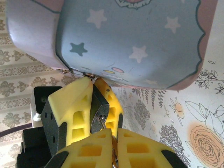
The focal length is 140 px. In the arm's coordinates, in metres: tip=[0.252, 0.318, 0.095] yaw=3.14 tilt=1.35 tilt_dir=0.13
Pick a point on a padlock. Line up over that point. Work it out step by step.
Padlock: pixel (98, 111)
Going straight down, the gripper lands at: (214, 114)
Offset right in the image ≈ -0.018 m
Offset up in the image ≈ 0.007 m
Image right, in the arm's axes = (cos(yaw), sin(yaw)) = (cos(3.14), sin(3.14)) = (-1.000, 0.002)
Image up, in the arm's axes = (-sin(yaw), cos(yaw)) = (-0.002, -1.000)
Move = offset right × image right + offset up × image up = -0.018 × (-1.000, 0.002) + 0.007 × (-0.002, -1.000) = (0.018, -0.007) m
New position = tip + move = (0.252, 0.318) + (0.018, -0.007) = (0.270, 0.311) m
Distance to move = √(0.018² + (-0.007)²) = 0.019 m
Lined up to begin with (within 0.02 m)? 0.019 < 0.02, so yes
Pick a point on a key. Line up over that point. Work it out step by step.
Key: pixel (102, 122)
Going straight down, the gripper lands at: (214, 114)
Offset right in the image ≈ -0.018 m
Offset up in the image ≈ -0.004 m
Image right, in the arm's axes = (cos(yaw), sin(yaw)) = (cos(3.14), sin(3.14)) = (-1.000, 0.002)
Image up, in the arm's axes = (-sin(yaw), cos(yaw)) = (-0.002, -1.000)
Move = offset right × image right + offset up × image up = -0.018 × (-1.000, 0.002) + (-0.004) × (-0.002, -1.000) = (0.018, 0.004) m
New position = tip + move = (0.252, 0.318) + (0.018, 0.004) = (0.270, 0.322) m
Distance to move = √(0.018² + 0.004²) = 0.018 m
Lined up to begin with (within 0.02 m)? 0.018 < 0.02, so yes
